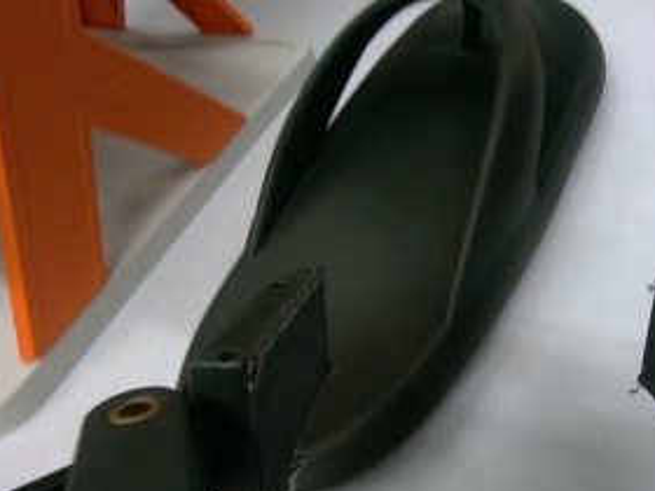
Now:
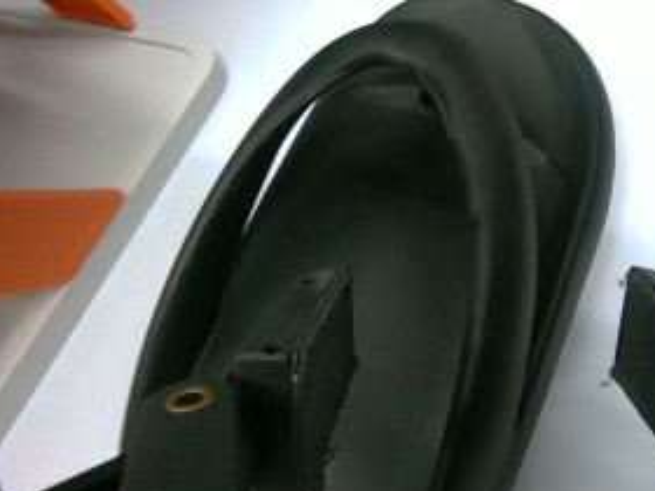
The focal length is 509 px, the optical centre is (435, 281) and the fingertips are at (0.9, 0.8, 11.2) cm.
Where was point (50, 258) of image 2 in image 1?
[198, 140]
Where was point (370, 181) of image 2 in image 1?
[424, 91]
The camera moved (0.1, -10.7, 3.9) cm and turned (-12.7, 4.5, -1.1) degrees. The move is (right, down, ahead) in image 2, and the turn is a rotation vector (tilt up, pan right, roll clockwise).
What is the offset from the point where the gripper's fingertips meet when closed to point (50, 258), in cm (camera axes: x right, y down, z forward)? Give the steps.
Match in image 1: (198, 140)
Lens distortion: small
Without the rotation = (198, 140) rotated by (12.7, -4.5, 1.1) degrees = (125, -7)
Disparity in y = -7 - 258 = -265 px
Pixels from centre = -7 - 281 = -288 px
Depth = (focal length * move down - pixels from centre * move ahead) / disparity = (509 * (-10.7) - (-288) * 3.9) / (-265) = (-5446.3 - (-1123.2)) / (-265) = -4323.1 / (-265) = 16.3 cm
Right of the camera ≈ -12.5 cm
Down from the camera ≈ -0.8 cm
From the fingertips = (right, down, depth) - fingertips = (-12.5, -0.8, 16.3) - (0.9, 0.8, 11.2) = (-13.4, -1.6, 5.1) cm
Is that point where the fingertips would close? no
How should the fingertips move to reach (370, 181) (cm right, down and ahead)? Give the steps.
Match in image 1: (424, 91)
Lens distortion: small
Without the rotation = (424, 91) rotated by (12.7, -4.5, 1.1) degrees = (385, -54)
Disparity in y = -54 - 181 = -235 px
Pixels from centre = -54 - 281 = -335 px
Depth = (focal length * move down - pixels from centre * move ahead) / disparity = (509 * (-10.7) - (-335) * 3.9) / (-235) = (-5446.3 - (-1306.5)) / (-235) = -4139.8 / (-235) = 17.6 cm
Right of the camera = (x - centre x) * depth / focal length = (370 - 435) * 17.6 / 509 = -2.2 cm
Down from the camera = (y - centre y) * depth / focal length = (181 - 281) * 17.6 / 509 = -3.5 cm
From the fingertips = (right, down, depth) - fingertips = (-2.2, -3.5, 17.6) - (0.9, 0.8, 11.2) = (-3.1, -4.3, 6.4) cm
Is that point where the fingertips would close? no
